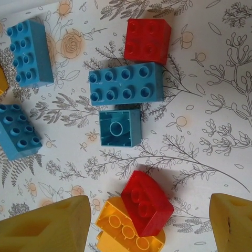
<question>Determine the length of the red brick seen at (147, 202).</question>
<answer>55 mm</answer>
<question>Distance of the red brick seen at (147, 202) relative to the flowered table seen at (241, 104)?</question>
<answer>110 mm</answer>
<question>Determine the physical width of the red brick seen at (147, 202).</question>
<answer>38 mm</answer>
